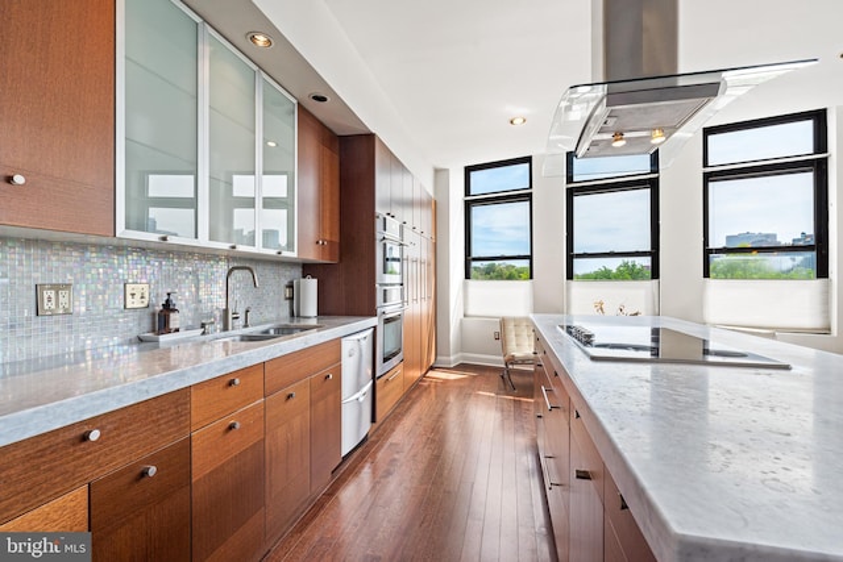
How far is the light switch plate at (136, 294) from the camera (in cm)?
166.7
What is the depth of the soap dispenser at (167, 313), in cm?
175.7
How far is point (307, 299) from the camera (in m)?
2.879
